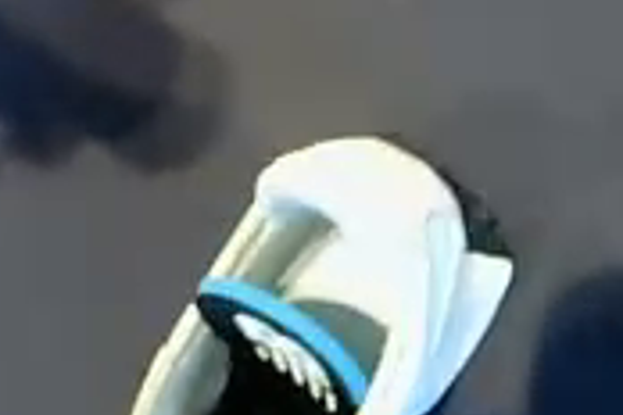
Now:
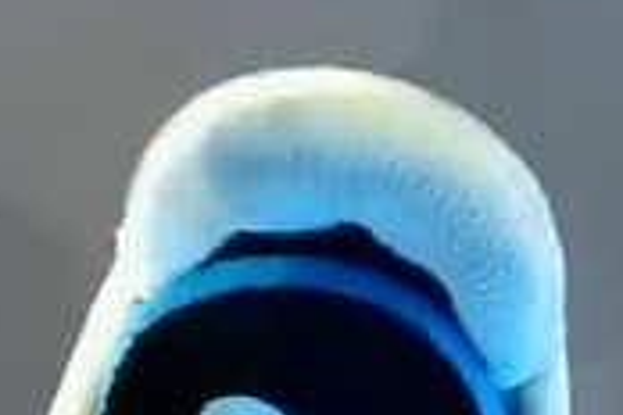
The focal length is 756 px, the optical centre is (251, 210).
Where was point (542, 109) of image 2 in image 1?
[556, 136]
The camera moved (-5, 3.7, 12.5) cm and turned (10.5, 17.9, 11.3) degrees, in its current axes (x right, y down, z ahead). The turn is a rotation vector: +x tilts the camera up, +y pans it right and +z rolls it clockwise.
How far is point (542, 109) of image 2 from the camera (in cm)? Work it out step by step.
Match in image 1: (556, 136)
Lens distortion: too large to triangulate
Depth ≈ 18.7 cm
